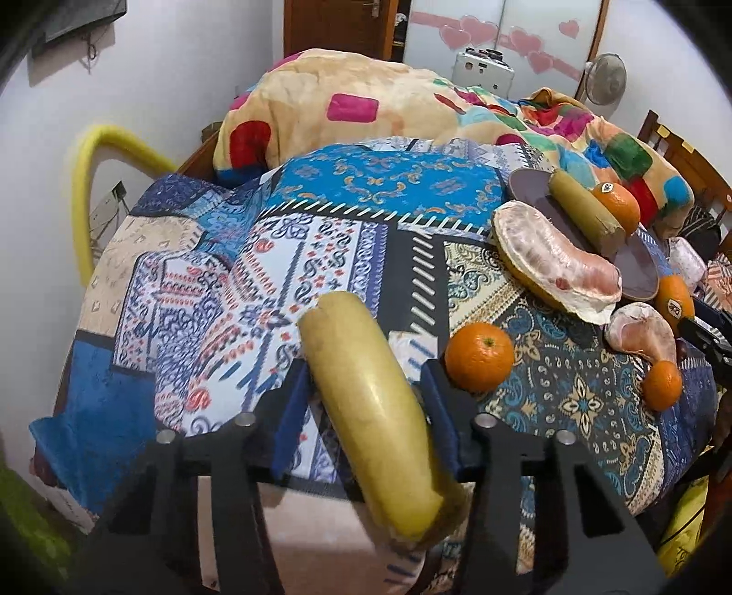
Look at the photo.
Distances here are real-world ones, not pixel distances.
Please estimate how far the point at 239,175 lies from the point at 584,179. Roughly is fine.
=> 0.74 m
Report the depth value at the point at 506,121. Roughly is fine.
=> 0.54 m
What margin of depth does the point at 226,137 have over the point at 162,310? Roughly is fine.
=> 0.25 m
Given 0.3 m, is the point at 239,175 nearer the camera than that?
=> No
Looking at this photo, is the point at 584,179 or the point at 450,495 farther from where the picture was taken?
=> The point at 584,179
